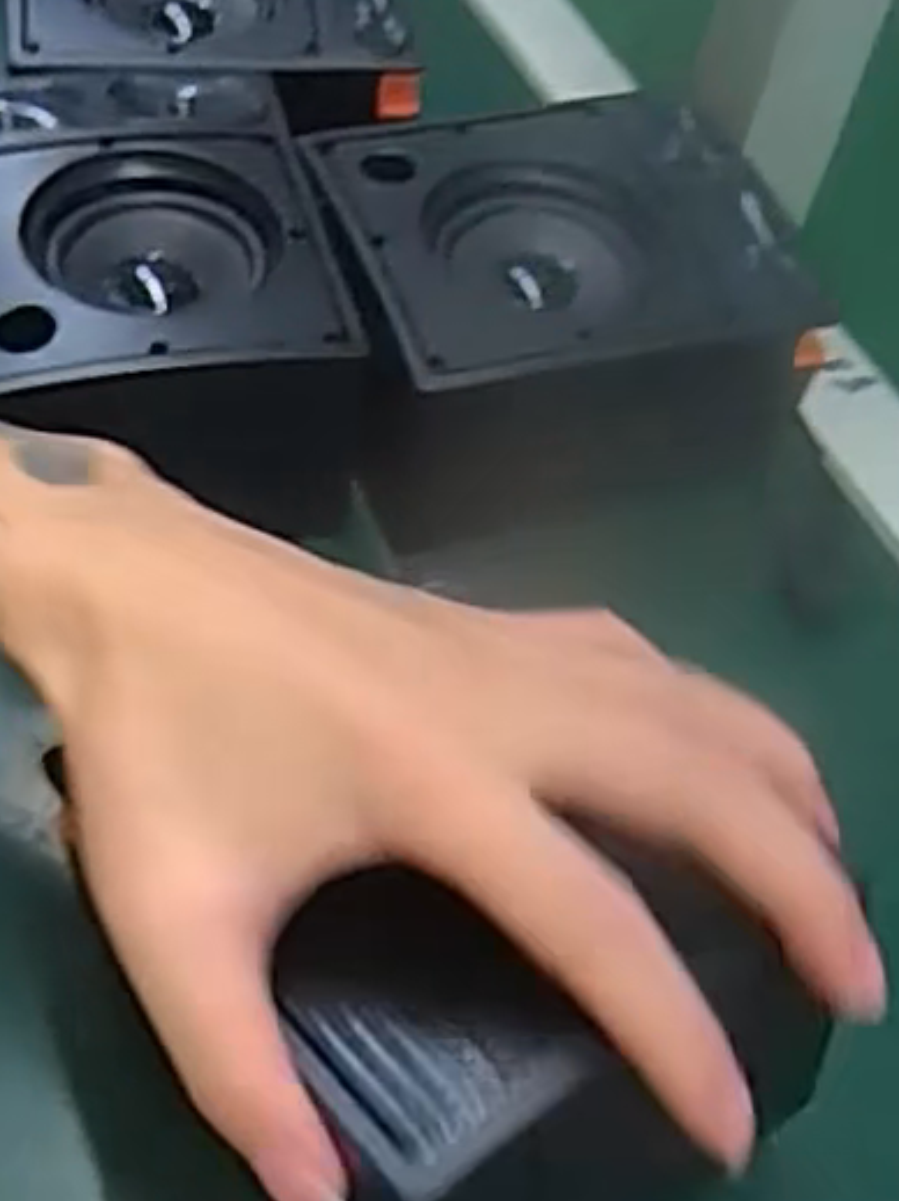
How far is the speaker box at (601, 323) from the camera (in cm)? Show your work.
Edges: (376, 404), (834, 316)
Actual size ~ 15.6 cm
Apparent size = sqrt((834 - 376)**2 + (404 - 316)**2) = 466 px
Focal length ~ 1500 px
Depth = focal length * actual size / apparent size = 1500 * 15.6 / 466 = 50.2 cm
